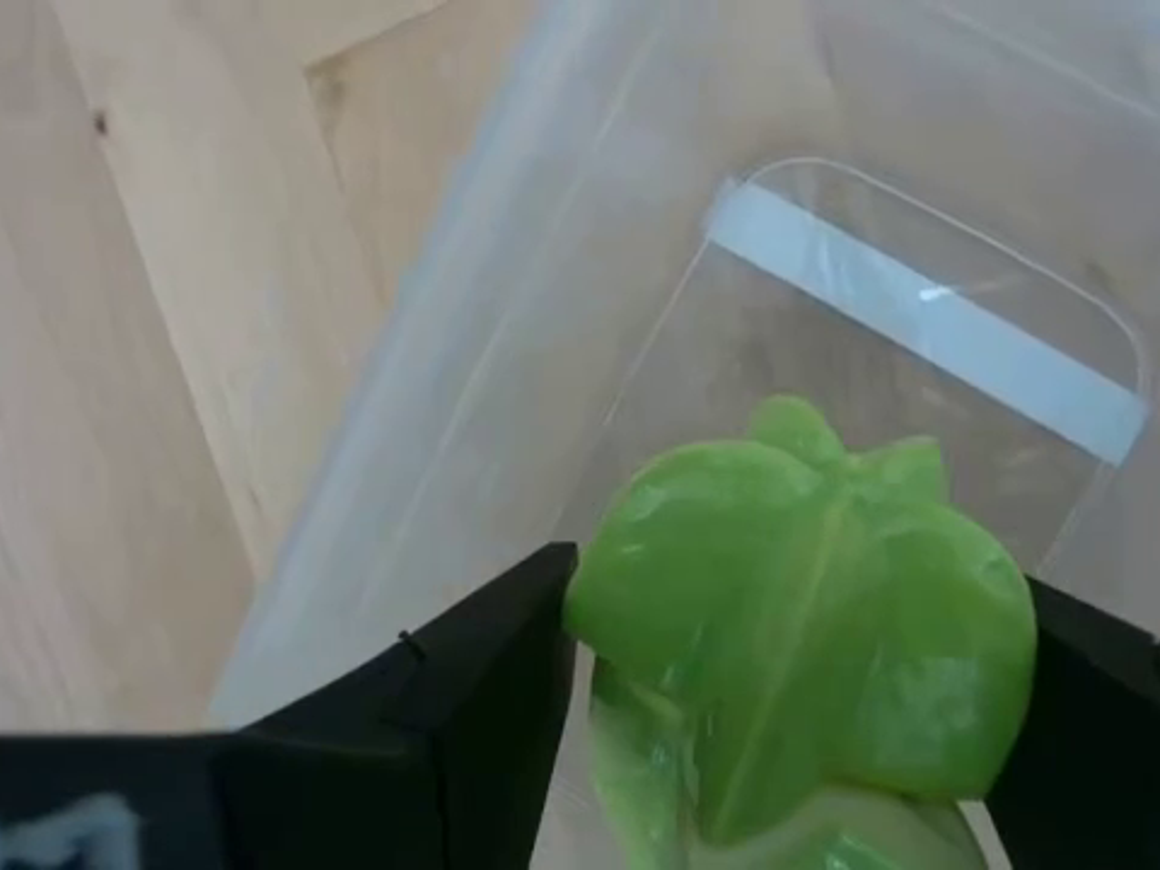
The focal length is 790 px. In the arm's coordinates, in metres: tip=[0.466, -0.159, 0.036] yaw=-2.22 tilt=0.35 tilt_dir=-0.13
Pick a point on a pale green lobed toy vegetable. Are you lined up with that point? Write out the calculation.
Pale green lobed toy vegetable: pixel (803, 641)
Where the gripper would land: (748, 572)
Error right in the picture: about 0.008 m
Error up in the picture: about 0.001 m
Picture right, in the arm's axes = (cos(yaw), sin(yaw)) = (cos(-2.22), sin(-2.22)) = (-0.605, -0.797)
Picture up, in the arm's axes = (-sin(yaw), cos(yaw)) = (0.797, -0.605)
Move = error right * picture right + error up * picture up = 0.008 * (-0.605, -0.797) + 0.001 * (0.797, -0.605) = (-0.004, -0.007) m
Target = tip + move = (0.466, -0.159) + (-0.004, -0.007) = (0.462, -0.166) m
Length of the move = sqrt((-0.004)^2 + (-0.007)^2) = 0.008 m
Lined up (within 0.02 m)? 0.008 < 0.02, so yes
